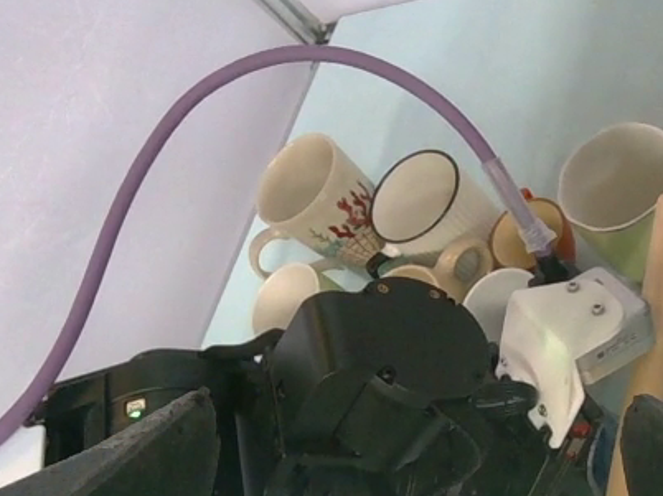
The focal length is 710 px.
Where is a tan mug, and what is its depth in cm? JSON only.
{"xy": [314, 198], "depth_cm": 64.7}
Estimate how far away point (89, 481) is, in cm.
9.6
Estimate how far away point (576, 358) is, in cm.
29.3
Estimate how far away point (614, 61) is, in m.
0.655
